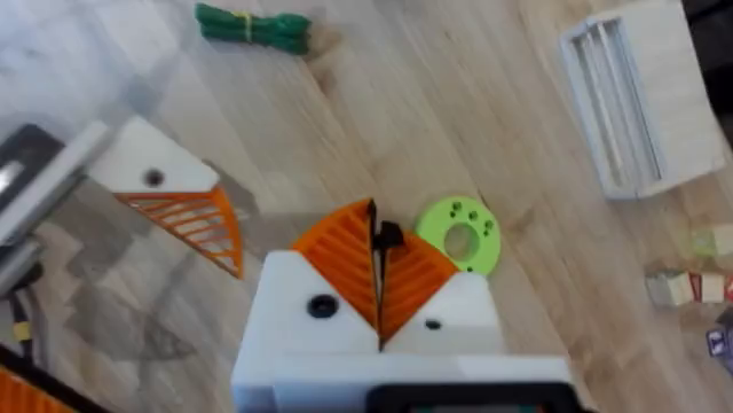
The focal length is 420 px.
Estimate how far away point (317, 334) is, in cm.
12.9
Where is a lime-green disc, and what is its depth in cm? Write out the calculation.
Pixel: (456, 211)
Edges: (433, 206), (497, 257)
Span in the image = √((497 - 433)² + (257 - 206)²) = 82 px
Real span ≈ 8.4 cm
Depth = focal length × real span / span in the image = 420 × 8.4 / 82 = 43.0 cm
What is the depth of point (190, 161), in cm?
22.5
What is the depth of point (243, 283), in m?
0.387
